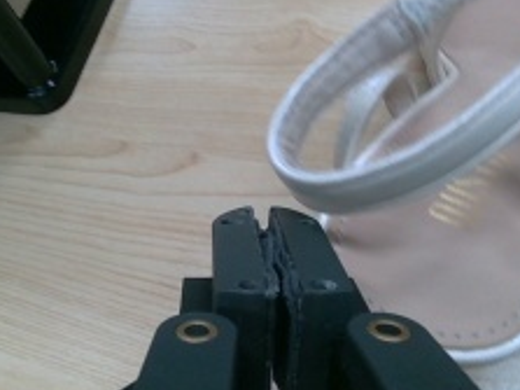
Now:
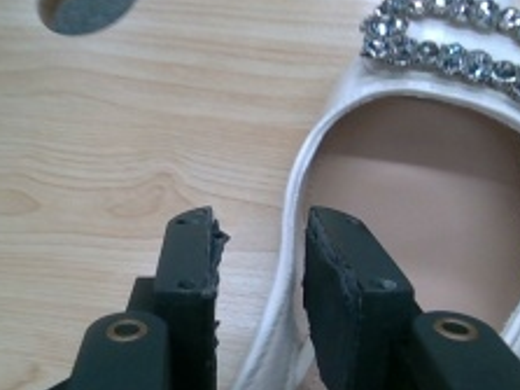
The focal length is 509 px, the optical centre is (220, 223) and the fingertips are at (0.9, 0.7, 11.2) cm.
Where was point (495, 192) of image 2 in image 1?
out of view
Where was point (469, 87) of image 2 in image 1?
out of view
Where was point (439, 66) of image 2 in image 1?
out of view
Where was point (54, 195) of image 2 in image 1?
[207, 39]
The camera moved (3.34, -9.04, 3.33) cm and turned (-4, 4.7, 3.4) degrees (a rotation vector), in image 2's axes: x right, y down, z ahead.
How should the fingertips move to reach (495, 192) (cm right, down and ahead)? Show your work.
Match in image 1: out of view, so can't triangulate
Depth ≈ 14.6 cm
Right of the camera = (x − centre x) × depth ÷ focal length = (495 − 220) × 14.6 ÷ 509 = 7.9 cm
Down from the camera = (y − centre y) × depth ÷ focal length = (192 − 223) × 14.6 ÷ 509 = -0.9 cm
Offset = (right, down, depth) − fingertips = (7.9, -0.9, 14.6) − (0.9, 0.7, 11.2) = (7.0, -1.6, 3.4) cm
Would the fingertips close on that exact spot? no
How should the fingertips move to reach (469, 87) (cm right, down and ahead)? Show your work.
Match in image 1: out of view, so can't triangulate
Depth ≈ 12.9 cm
Right of the camera = (x − centre x) × depth ÷ focal length = (469 − 220) × 12.9 ÷ 509 = 6.3 cm
Down from the camera = (y − centre y) × depth ÷ focal length = (87 − 223) × 12.9 ÷ 509 = -3.4 cm
Offset = (right, down, depth) − fingertips = (6.3, -3.4, 12.9) − (0.9, 0.7, 11.2) = (5.4, -4.1, 1.7) cm
Would the fingertips close on that exact spot? no
